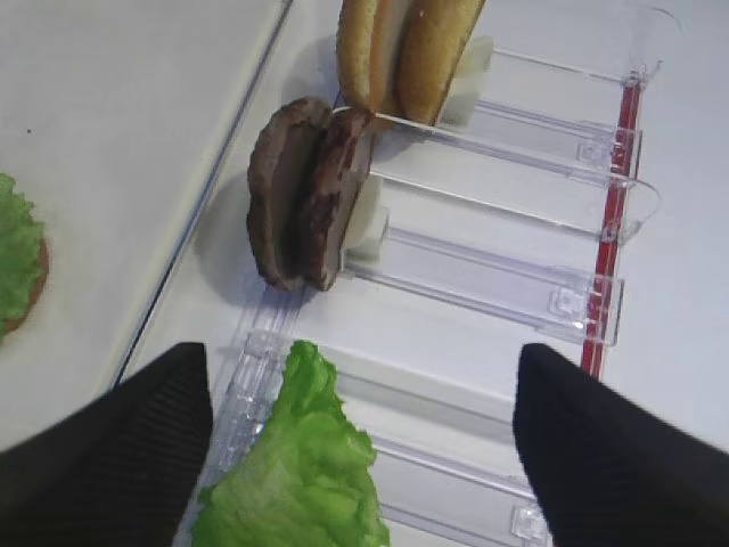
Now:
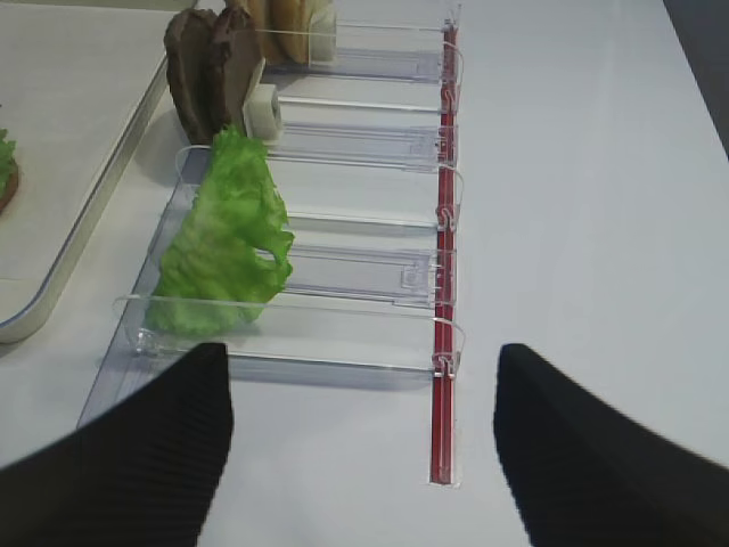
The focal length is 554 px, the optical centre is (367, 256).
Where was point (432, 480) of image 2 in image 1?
out of view
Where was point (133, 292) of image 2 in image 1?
hidden
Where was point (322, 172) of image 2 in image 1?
[430, 316]
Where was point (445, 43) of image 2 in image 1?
[624, 110]
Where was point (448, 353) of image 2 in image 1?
out of view
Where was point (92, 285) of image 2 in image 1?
hidden
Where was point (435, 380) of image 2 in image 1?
out of view
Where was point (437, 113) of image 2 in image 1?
[596, 238]
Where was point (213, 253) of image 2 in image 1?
[282, 524]
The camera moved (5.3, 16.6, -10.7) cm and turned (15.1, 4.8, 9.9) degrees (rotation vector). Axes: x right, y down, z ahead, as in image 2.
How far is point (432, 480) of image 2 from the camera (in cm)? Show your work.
Same point in image 1: out of view, so can't triangulate
Depth by eye ≈ 27.0 cm
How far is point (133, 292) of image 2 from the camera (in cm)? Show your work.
Same point in image 1: hidden, so can't triangulate
Depth by eye ≈ 33.4 cm
